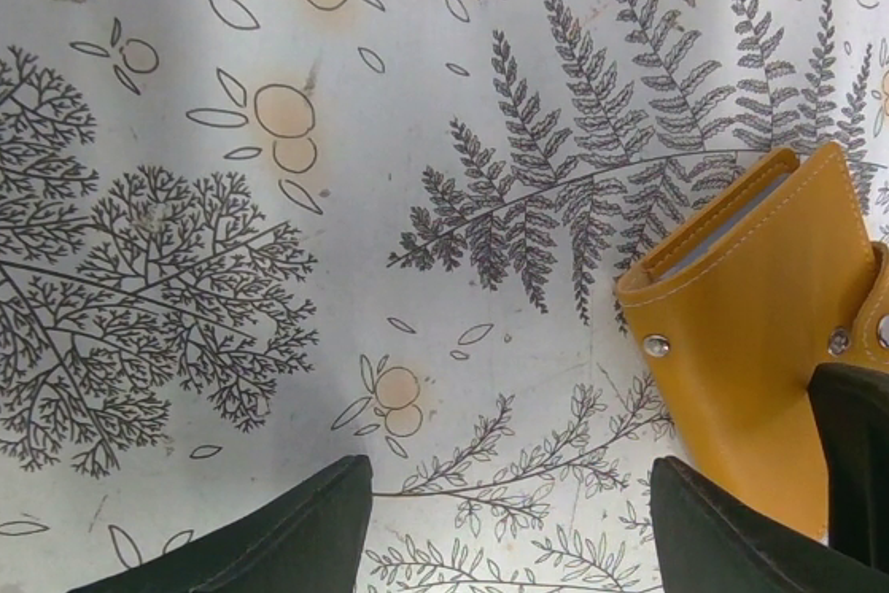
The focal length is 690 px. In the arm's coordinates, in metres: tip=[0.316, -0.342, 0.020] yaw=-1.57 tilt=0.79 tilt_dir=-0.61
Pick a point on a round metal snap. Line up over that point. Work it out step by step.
Round metal snap: at (654, 344)
Spot straight below the gripper: (474, 445)
Offset right in the picture ~ 0.046 m
Offset up in the picture ~ 0.022 m
Picture right, in the arm's axes = (cos(yaw), sin(yaw)) = (cos(-1.57), sin(-1.57)) = (0.001, -1.000)
Picture up, in the arm's axes = (-sin(yaw), cos(yaw)) = (1.000, 0.001)
Move = offset right * picture right + offset up * picture up = 0.046 * (0.001, -1.000) + 0.022 * (1.000, 0.001) = (0.022, -0.046) m
Target = tip + move = (0.316, -0.342) + (0.022, -0.046) = (0.338, -0.388) m
Length of the move = sqrt(0.022**2 + (-0.046)**2) = 0.051 m
Lined up to begin with (within 0.02 m)? 0.051 >= 0.02, so no
